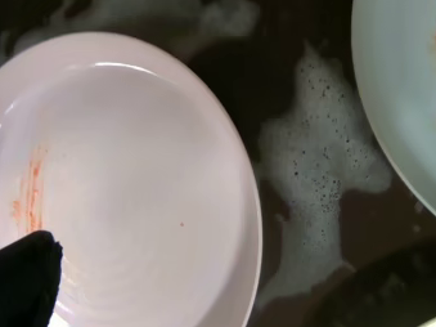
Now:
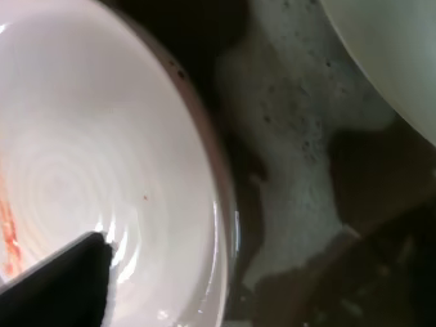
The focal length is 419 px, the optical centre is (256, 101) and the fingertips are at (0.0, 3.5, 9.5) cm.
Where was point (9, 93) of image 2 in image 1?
[67, 120]
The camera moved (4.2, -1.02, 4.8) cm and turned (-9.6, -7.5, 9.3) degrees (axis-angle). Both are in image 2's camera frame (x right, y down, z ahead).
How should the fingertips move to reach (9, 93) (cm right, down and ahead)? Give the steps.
In image 1: (67, 120)
Lens distortion: small
Corrected for the turn = (67, 120) rotated by (9.6, 7.5, -9.3) degrees = (129, 75)
Parallax in x = 129 - 9 = 120 px
Pixels from centre = 129 - 256 = -127 px
Depth = (focal length × move right - pixels from centre × move ahead) / parallax = (419 × 4.2 - (-127) × 4.8) / 120 = (1759.8 - (-609.6)) / 120 = 2369.4 / 120 = 19.7 cm
Right of the camera = (x - centre x) × depth / focal length = (9 - 256) × 19.7 / 419 = -11.6 cm
Down from the camera = (y - centre y) × depth / focal length = (93 - 101) × 19.7 / 419 = -0.4 cm
Offset = (right, down, depth) - fingertips = (-11.6, -0.4, 19.7) - (0.0, 3.5, 9.5) = (-11.6, -3.9, 10.2) cm
Between the fingers? no
